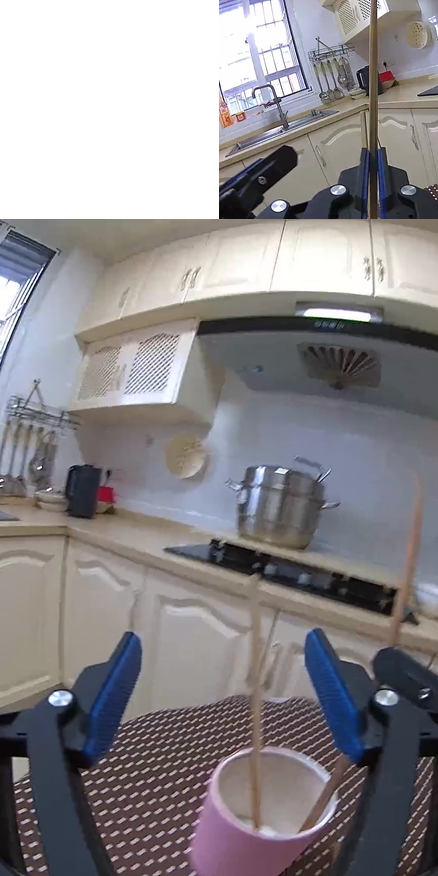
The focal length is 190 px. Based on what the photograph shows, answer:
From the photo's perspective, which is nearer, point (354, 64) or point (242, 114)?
point (242, 114)

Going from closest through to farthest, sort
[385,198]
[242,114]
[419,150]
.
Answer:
[385,198] → [419,150] → [242,114]

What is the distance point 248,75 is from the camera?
162.4 centimetres

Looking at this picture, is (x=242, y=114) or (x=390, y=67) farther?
(x=390, y=67)

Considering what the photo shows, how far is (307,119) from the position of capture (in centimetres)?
142.8

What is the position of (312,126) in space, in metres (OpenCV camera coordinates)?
(-0.095, 0.099, 1.104)

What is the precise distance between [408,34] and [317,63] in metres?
0.824

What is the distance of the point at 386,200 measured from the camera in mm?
71

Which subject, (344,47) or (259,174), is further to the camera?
(344,47)

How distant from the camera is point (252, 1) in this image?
5.295 feet

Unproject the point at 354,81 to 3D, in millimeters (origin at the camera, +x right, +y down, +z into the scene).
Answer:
(246, -268, 1788)

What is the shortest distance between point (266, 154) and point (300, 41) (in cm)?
109.3

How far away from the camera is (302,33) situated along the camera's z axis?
166.5 centimetres

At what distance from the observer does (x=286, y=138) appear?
1052mm

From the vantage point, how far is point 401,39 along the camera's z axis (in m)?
1.452

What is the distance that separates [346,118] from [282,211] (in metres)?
1.113

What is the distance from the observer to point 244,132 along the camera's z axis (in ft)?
4.905

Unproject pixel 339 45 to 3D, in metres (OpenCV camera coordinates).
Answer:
(0.090, -0.604, 1.751)

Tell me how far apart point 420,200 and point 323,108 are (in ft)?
5.338

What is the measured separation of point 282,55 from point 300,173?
3.707 feet

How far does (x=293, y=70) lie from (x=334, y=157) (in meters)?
0.975

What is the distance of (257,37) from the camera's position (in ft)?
5.366

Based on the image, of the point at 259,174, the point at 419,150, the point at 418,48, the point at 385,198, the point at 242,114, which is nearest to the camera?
the point at 385,198
